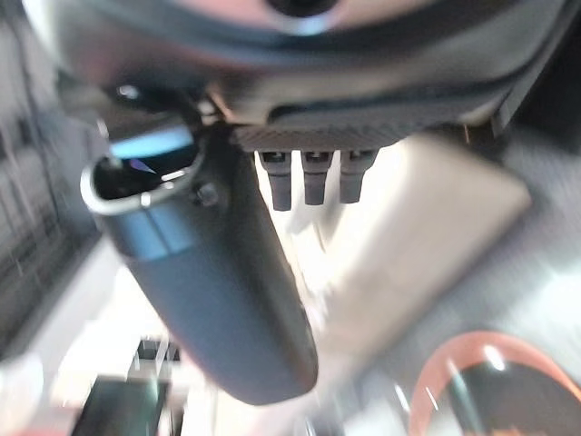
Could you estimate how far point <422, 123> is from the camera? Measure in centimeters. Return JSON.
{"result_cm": 5.8}
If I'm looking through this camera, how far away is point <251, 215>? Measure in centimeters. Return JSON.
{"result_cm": 6.9}
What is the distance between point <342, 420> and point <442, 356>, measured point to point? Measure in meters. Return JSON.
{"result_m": 0.263}
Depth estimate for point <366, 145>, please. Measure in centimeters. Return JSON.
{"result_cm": 7.4}
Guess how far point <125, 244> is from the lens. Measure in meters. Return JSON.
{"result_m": 0.058}
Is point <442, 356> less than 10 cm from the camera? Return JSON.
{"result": false}
